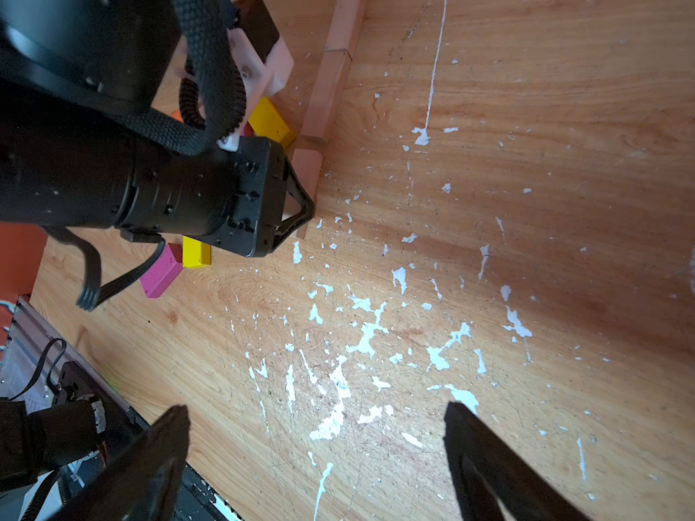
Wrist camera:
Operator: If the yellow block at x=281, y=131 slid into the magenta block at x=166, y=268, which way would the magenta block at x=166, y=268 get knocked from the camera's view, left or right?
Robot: Left
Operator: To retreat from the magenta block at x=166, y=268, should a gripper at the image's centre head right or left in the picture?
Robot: Right
